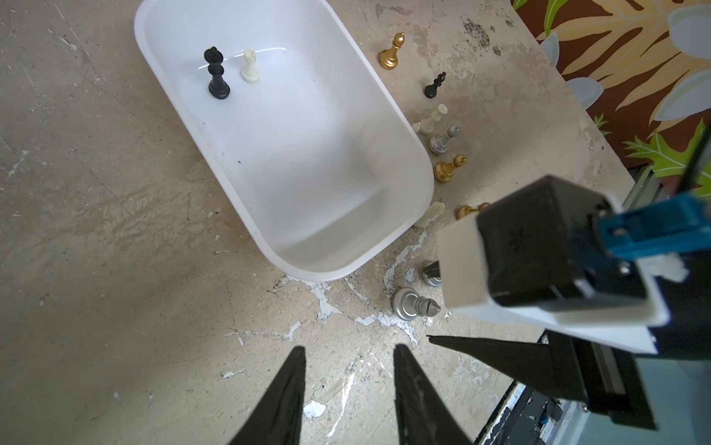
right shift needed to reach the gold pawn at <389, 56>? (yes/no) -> yes
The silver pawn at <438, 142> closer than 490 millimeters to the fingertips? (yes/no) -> yes
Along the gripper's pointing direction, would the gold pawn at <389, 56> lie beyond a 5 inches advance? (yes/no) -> yes
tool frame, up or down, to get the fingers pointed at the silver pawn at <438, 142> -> up
